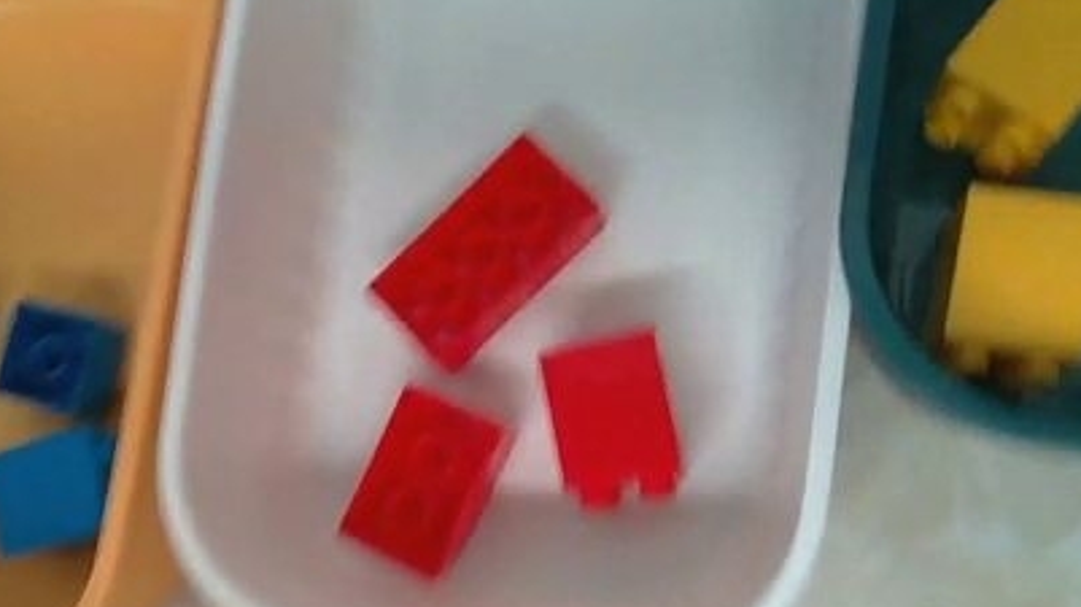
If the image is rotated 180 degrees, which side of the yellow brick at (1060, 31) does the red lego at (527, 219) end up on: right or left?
right
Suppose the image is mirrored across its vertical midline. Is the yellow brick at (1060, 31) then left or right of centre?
left
